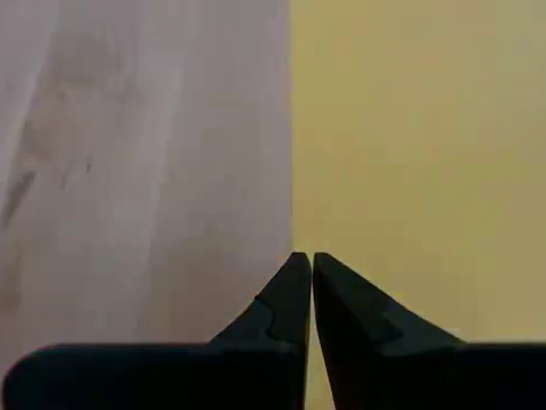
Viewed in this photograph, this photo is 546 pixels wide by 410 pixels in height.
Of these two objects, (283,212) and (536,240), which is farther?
(536,240)

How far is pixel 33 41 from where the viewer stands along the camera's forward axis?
0.119 meters

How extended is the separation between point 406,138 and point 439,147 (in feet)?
0.057

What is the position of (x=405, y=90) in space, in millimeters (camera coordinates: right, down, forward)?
(60, -51, 164)

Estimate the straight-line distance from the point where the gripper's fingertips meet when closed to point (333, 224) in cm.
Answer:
3.3

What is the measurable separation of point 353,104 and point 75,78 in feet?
0.340

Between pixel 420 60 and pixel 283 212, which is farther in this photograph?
pixel 420 60

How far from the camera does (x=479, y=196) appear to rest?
0.163 metres

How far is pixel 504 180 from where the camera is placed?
0.556 ft

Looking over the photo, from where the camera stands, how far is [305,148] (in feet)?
0.458

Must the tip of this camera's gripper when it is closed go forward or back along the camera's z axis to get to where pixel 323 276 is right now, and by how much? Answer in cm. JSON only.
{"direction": "back", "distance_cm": 2.2}

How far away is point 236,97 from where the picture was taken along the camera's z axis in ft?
0.436

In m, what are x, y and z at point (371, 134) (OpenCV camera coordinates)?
(0.041, -0.029, 0.154)

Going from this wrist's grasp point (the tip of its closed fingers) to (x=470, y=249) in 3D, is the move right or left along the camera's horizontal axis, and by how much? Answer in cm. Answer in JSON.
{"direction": "right", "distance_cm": 7.3}

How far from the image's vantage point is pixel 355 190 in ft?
0.475

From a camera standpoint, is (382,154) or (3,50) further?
(382,154)

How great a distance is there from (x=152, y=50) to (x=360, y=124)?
84 millimetres

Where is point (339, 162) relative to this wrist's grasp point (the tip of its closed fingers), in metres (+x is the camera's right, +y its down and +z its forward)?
(0.014, -0.037, 0.037)

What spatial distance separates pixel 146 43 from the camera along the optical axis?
129mm

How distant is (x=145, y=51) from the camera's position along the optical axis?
0.128 m

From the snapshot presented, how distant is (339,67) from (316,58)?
1.1cm

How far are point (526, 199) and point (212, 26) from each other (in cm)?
16.0

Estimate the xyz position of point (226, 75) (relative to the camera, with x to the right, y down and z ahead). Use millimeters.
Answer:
(-17, -47, 134)

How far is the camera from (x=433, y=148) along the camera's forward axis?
0.162m

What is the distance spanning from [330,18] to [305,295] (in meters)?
0.132
